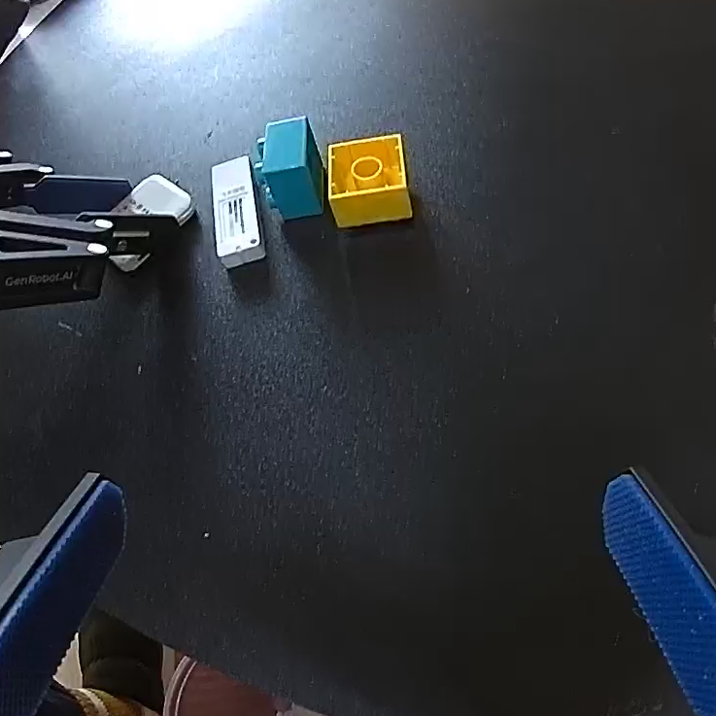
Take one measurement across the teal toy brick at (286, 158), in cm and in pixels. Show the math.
Real size ≈ 4.3 cm
Opposite edges: (278, 122), (299, 216)
Apparent size = √((299 − 278)² + (216 − 122)²) = 96 px
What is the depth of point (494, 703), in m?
0.150
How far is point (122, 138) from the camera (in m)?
0.325
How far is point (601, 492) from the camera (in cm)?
17.8
